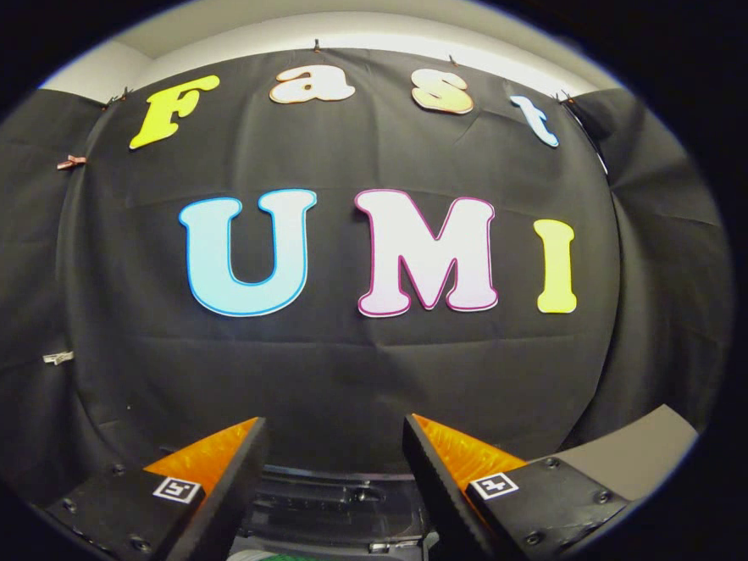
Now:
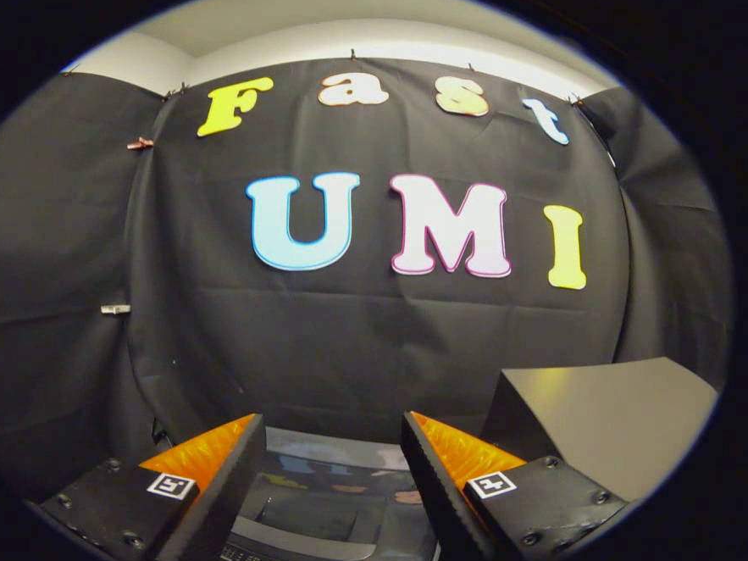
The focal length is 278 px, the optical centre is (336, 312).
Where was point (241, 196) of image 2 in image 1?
[174, 223]
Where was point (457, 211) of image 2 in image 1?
[436, 234]
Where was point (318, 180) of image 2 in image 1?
[264, 201]
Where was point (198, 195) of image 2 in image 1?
[129, 222]
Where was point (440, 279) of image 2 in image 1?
[417, 319]
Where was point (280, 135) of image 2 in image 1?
[222, 144]
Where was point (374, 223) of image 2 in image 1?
[336, 253]
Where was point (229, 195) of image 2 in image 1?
[161, 222]
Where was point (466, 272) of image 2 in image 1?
[447, 308]
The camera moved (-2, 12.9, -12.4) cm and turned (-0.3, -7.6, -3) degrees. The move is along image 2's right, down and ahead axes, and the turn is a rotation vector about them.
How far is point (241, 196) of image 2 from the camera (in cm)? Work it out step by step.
Match in image 1: (174, 223)
Lens distortion: too large to triangulate
Depth ≈ 75.6 cm
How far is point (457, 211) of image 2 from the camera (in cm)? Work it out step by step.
Match in image 1: (436, 234)
Lens distortion: too large to triangulate
Depth ≈ 68.6 cm
